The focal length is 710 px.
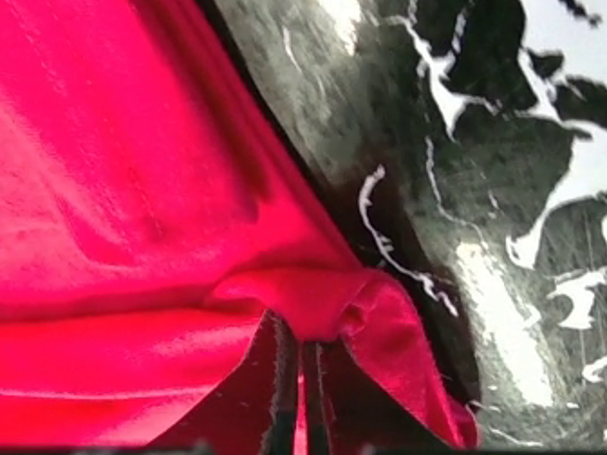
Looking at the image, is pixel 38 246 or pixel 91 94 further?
pixel 38 246

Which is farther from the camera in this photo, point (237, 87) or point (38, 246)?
point (38, 246)

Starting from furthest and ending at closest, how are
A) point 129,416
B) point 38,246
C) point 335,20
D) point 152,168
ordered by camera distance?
1. point 129,416
2. point 38,246
3. point 152,168
4. point 335,20

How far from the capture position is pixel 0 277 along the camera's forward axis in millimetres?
176

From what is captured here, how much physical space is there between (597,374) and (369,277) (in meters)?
0.055

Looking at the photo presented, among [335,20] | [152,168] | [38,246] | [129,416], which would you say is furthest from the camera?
[129,416]

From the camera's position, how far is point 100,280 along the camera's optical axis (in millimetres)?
162

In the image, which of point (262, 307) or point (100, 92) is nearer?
point (100, 92)

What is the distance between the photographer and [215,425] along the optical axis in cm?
8.5

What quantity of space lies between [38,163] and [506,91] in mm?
85

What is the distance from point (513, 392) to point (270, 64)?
9.5 centimetres

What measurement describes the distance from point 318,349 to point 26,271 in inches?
3.51

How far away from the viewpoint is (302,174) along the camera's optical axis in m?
0.130

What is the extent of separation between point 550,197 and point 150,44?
0.228 ft

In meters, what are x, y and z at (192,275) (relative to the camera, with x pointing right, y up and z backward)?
(-0.023, -0.010, -0.148)

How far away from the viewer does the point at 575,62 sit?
9.9cm

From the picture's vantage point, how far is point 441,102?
11.0cm

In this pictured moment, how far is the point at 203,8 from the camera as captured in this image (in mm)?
110

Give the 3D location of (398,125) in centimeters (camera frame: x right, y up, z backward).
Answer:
(1.6, 1.7, -11.6)

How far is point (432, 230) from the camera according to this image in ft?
0.429

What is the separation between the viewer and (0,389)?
0.624ft

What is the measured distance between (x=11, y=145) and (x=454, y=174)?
8.5cm

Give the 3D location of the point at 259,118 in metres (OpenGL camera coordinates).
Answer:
(-0.008, 0.019, -0.121)
